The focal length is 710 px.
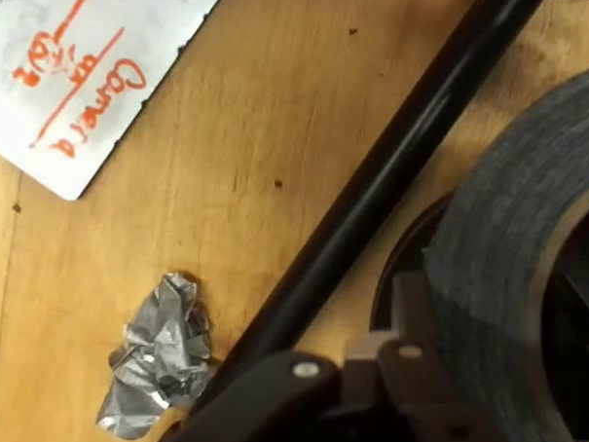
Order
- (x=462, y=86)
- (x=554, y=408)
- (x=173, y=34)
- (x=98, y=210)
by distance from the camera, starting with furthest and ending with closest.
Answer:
1. (x=98, y=210)
2. (x=173, y=34)
3. (x=462, y=86)
4. (x=554, y=408)

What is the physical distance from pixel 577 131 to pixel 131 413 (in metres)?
0.31

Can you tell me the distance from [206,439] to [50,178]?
1.079 ft

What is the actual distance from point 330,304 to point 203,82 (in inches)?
5.62

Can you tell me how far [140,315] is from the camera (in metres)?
0.41

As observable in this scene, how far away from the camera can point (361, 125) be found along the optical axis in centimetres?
39.5

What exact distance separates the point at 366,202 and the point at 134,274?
14.5cm

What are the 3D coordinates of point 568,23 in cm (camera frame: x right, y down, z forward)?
(14.9, -10.8, 38.0)

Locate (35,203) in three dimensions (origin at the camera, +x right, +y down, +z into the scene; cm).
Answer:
(-14.3, -0.9, 41.3)

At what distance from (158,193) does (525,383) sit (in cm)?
29.8

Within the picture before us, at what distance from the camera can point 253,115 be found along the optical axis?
1.303ft

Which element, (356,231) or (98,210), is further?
(98,210)

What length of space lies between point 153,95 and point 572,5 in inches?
9.19

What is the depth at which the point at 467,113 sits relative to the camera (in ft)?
1.28

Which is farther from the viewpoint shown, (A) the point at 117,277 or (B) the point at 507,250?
(A) the point at 117,277

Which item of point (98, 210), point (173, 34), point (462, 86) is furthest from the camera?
point (98, 210)

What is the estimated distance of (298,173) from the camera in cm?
40.2

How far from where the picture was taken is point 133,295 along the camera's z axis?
16.56 inches

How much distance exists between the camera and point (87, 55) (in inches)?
15.32

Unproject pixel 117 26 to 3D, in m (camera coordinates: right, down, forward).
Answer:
(-0.092, -0.102, 0.386)

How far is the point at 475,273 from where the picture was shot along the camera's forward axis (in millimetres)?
145

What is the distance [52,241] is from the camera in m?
0.42

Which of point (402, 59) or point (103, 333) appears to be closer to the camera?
point (402, 59)
